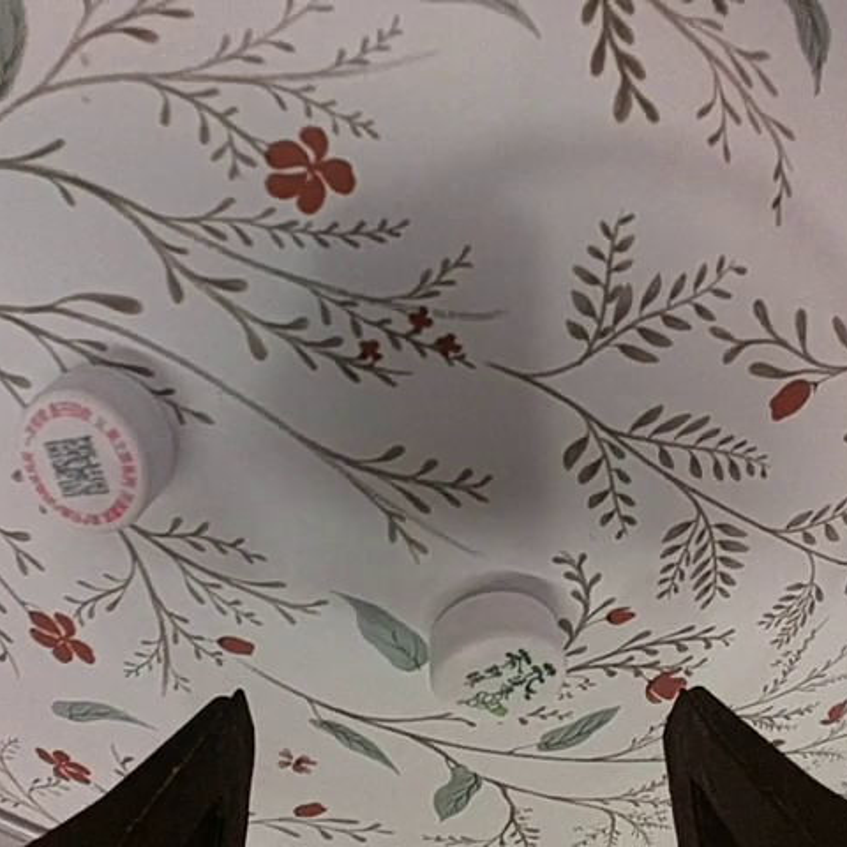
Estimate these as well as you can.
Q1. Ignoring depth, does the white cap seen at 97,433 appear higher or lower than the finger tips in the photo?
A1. higher

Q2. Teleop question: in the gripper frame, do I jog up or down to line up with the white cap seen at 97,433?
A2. up

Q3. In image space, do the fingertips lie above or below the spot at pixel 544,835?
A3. above

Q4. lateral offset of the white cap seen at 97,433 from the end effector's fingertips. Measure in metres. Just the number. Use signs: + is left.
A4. 0.061

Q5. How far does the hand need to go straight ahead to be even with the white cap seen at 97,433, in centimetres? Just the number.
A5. 1.9

